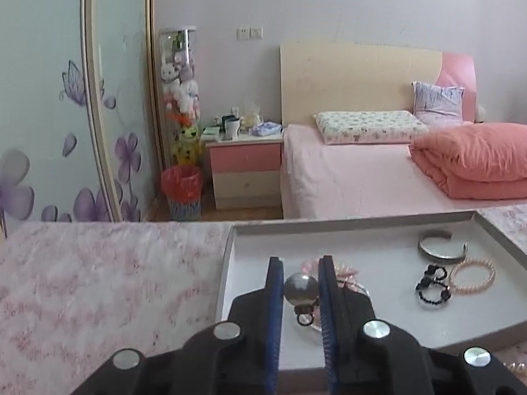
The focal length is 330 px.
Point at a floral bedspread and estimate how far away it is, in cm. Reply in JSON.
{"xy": [65, 295], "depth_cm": 28.6}
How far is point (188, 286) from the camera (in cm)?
32.5
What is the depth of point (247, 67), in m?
2.104
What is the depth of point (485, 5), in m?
2.050
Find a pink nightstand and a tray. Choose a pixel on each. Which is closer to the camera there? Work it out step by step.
Pink nightstand: at (247, 165), depth ≈ 198.9 cm
Tray: at (524, 302), depth ≈ 27.4 cm
Comparison: 27.4 < 198.9
Closer to the camera: tray
